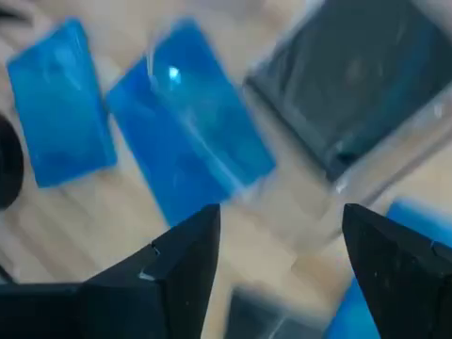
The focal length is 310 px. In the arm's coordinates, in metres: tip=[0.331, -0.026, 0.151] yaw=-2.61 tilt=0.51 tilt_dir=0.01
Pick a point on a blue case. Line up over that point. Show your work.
Blue case: pixel (63, 114)
Spot straight below the gripper: (358, 172)
Error right in the image ~ -0.341 m
Error up in the image ~ 0.057 m
Image right, in the arm's axes = (cos(yaw), sin(yaw)) = (cos(-2.61), sin(-2.61)) = (-0.862, -0.507)
Image up, in the arm's axes = (-sin(yaw), cos(yaw)) = (0.507, -0.862)
Move = error right * image right + error up * image up = -0.341 * (-0.862, -0.507) + 0.057 * (0.507, -0.862) = (0.323, 0.124) m
New position = tip + move = (0.331, -0.026) + (0.323, 0.124) = (0.654, 0.098) m
Distance to move = sqrt(0.323**2 + 0.124**2) = 0.346 m
Lined up before the move (within 0.02 m)? 0.346 >= 0.02, so no
